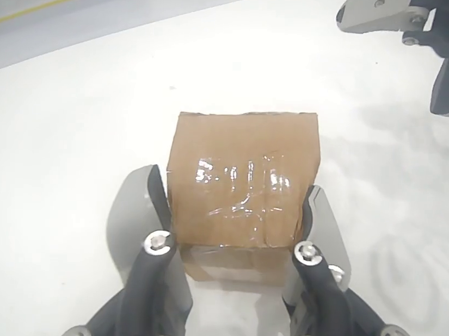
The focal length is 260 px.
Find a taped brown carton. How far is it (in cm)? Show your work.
Position in the image: (244, 145)
Edge pixels: (241, 280), (244, 115)
Size in the image = √((244 - 241)² + (280 - 115)²) = 165 px
True size ≈ 9.6 cm
Depth = focal length × true size / size in the image = 260 × 9.6 / 165 = 15.1 cm
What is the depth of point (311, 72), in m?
0.32
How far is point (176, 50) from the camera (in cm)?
36.1
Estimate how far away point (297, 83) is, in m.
0.31
